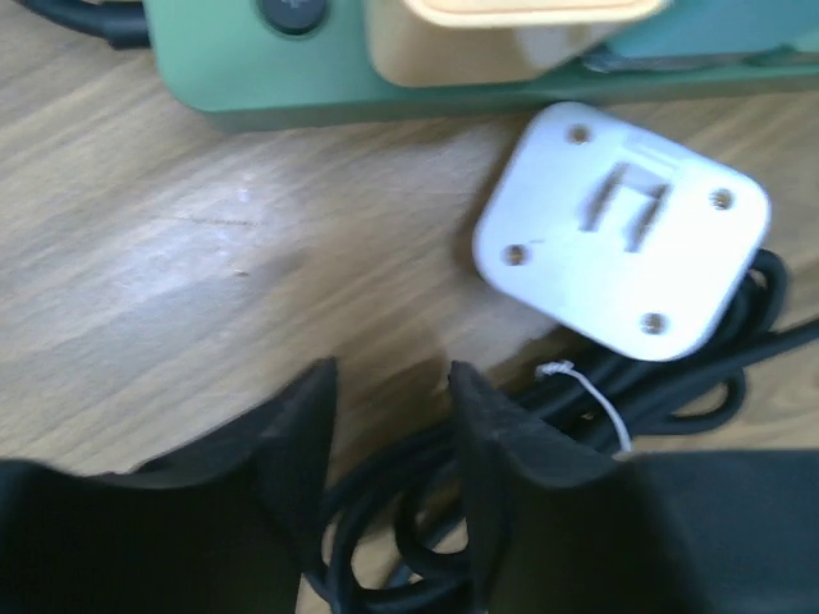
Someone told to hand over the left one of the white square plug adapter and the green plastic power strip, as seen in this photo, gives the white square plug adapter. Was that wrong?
Yes
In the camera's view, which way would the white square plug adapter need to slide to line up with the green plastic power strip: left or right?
Left
